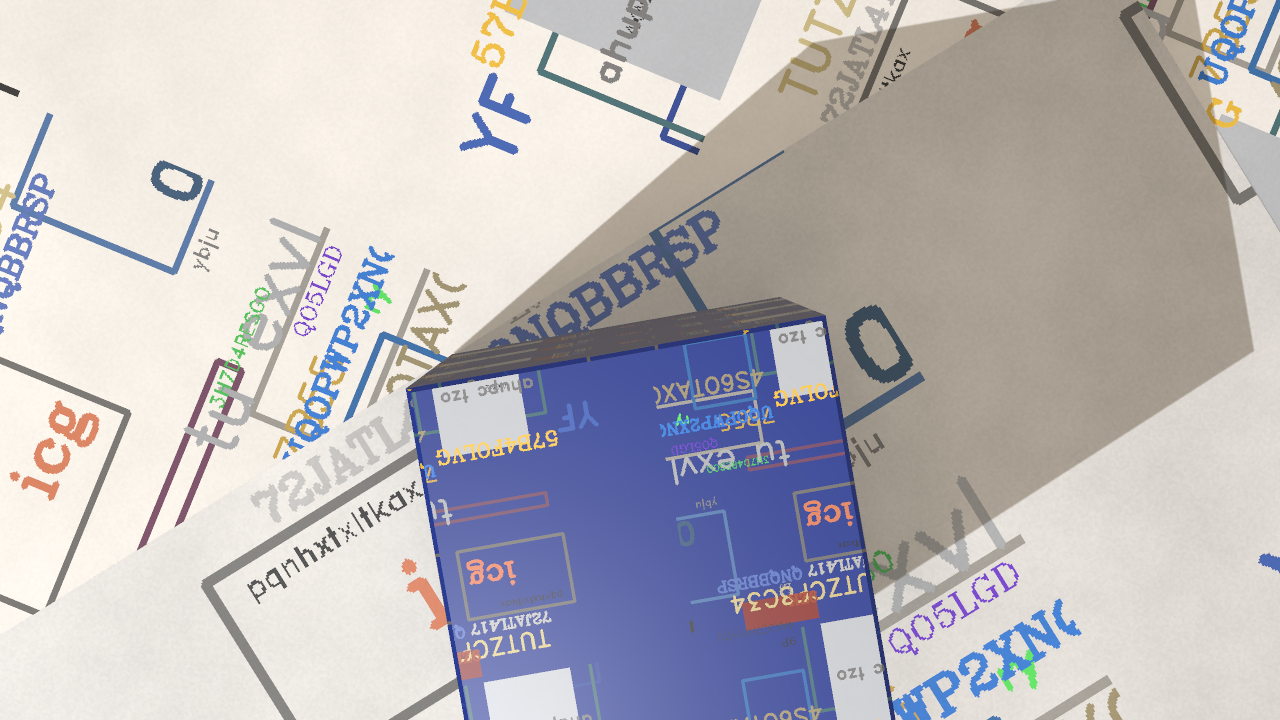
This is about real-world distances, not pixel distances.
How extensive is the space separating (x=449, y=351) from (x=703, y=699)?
202mm

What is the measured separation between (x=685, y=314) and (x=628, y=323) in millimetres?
15

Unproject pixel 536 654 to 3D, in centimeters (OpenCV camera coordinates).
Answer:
(-1.7, 5.0, 66.2)

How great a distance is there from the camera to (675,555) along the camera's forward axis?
66.2cm

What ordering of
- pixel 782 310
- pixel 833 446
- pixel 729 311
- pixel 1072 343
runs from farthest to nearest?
pixel 1072 343 → pixel 729 311 → pixel 782 310 → pixel 833 446

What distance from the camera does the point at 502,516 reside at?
66.1 centimetres

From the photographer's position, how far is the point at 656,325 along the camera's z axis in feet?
2.585

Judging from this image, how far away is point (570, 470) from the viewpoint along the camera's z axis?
0.661m

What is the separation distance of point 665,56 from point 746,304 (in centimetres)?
5.8

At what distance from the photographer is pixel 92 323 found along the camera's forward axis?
84.8cm

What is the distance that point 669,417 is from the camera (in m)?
0.661

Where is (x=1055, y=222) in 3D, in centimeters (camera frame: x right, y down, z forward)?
(9.0, -3.0, 84.8)

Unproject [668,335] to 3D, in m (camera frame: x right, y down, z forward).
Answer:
(0.005, -0.004, 0.703)

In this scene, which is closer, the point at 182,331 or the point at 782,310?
the point at 782,310

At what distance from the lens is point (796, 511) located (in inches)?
26.04

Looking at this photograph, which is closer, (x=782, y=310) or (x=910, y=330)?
(x=782, y=310)

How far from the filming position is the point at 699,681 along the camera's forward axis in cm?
66.2

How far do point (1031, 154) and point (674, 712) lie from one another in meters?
0.226

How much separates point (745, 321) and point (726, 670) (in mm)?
74

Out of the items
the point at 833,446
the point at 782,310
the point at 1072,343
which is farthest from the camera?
the point at 1072,343

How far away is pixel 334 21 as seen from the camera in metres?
0.846

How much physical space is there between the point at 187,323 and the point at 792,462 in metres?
0.225

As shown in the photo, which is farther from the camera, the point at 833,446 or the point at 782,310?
the point at 782,310
